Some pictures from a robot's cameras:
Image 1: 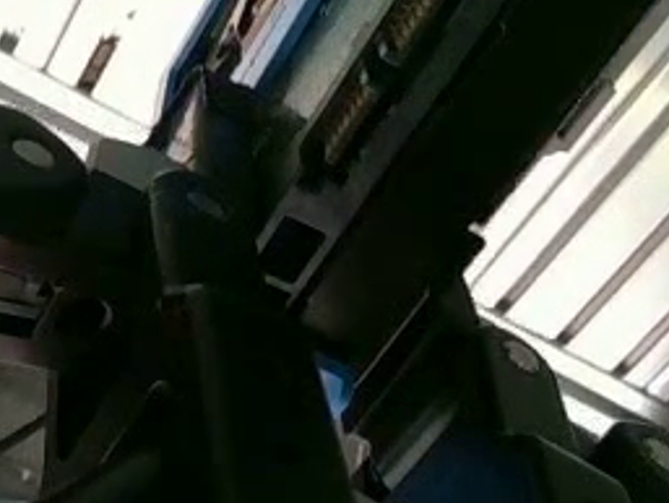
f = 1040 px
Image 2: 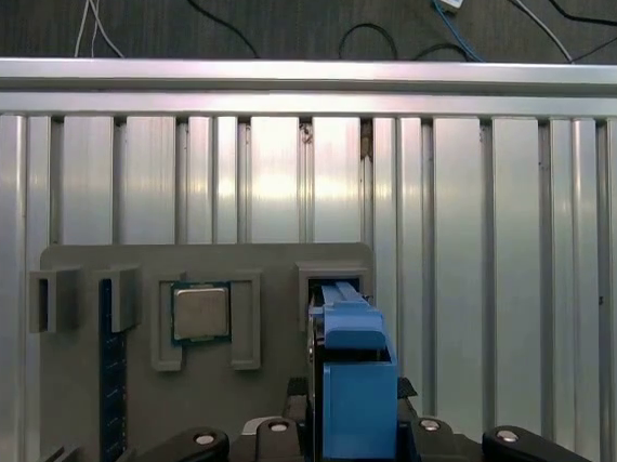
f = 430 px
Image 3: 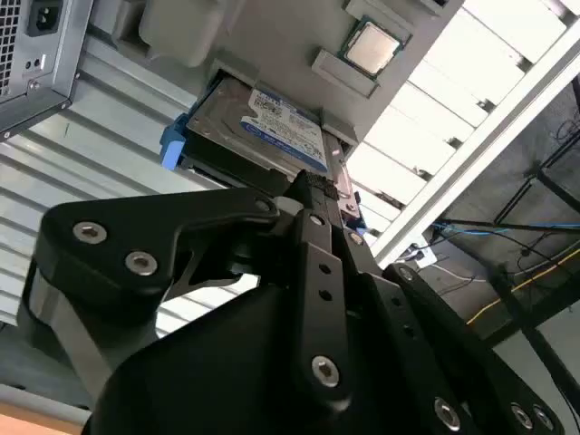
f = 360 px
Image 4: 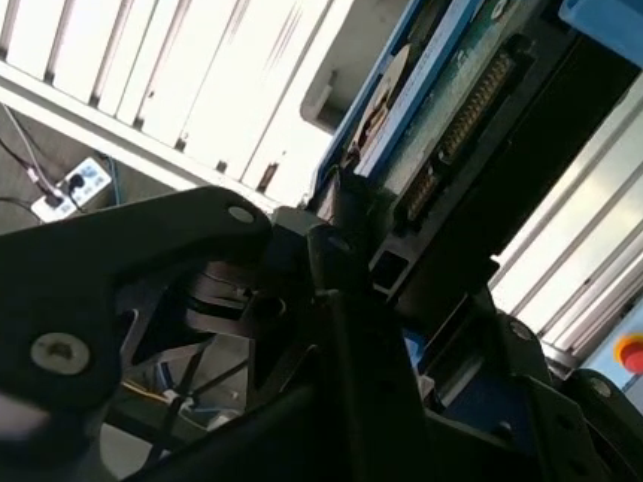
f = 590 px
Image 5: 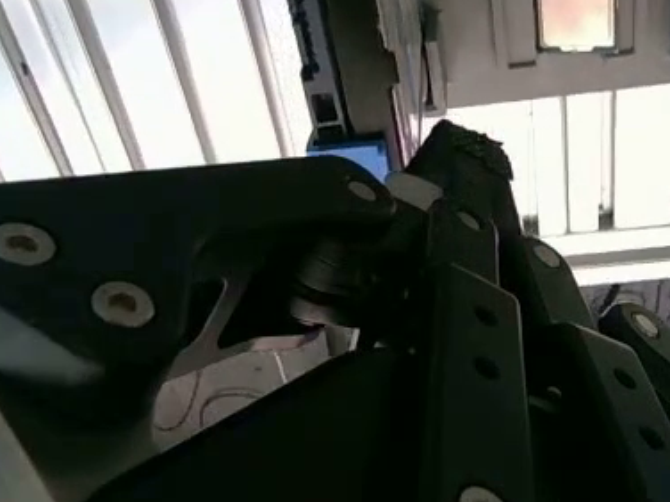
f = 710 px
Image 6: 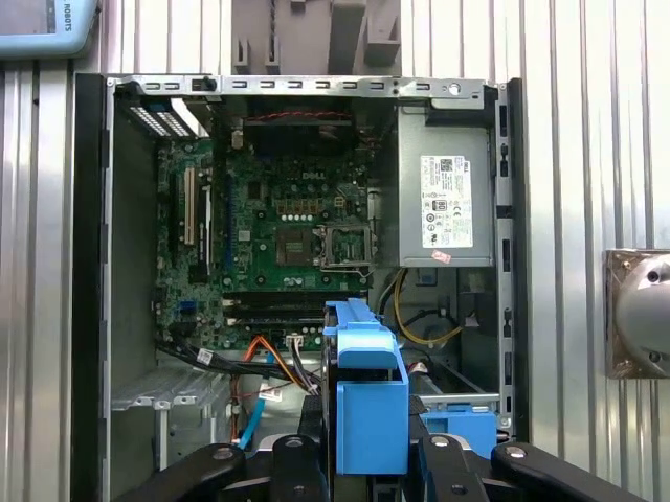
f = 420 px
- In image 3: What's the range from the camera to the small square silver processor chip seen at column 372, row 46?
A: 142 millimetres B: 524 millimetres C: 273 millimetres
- C: 273 millimetres
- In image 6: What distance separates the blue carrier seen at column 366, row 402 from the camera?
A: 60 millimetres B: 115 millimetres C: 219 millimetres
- B: 115 millimetres
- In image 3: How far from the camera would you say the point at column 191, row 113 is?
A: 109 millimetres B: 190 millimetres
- B: 190 millimetres
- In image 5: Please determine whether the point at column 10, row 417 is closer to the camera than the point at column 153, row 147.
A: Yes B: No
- A: Yes
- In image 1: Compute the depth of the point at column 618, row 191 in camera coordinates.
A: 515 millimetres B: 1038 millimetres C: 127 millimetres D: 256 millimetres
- A: 515 millimetres
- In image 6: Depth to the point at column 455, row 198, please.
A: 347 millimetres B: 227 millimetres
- A: 347 millimetres
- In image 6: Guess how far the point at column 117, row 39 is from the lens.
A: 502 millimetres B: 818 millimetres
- A: 502 millimetres
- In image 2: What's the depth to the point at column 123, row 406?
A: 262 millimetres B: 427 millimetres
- A: 262 millimetres
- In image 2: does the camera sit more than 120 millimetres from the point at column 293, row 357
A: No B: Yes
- B: Yes
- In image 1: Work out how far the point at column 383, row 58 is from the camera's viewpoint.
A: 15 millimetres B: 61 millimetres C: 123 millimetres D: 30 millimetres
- C: 123 millimetres
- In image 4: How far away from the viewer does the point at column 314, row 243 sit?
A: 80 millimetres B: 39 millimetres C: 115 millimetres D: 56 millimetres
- C: 115 millimetres
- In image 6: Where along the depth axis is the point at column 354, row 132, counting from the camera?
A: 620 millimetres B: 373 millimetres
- B: 373 millimetres
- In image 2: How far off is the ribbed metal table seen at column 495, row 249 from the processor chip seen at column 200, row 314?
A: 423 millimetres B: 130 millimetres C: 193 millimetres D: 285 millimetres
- C: 193 millimetres
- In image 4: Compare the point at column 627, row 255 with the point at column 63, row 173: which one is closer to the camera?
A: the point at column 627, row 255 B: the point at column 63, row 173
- A: the point at column 627, row 255
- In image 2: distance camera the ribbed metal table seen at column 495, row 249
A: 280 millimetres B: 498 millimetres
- A: 280 millimetres
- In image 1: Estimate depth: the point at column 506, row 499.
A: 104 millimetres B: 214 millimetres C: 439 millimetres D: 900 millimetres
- A: 104 millimetres
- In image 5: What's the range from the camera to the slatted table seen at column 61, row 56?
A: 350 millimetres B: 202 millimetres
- A: 350 millimetres
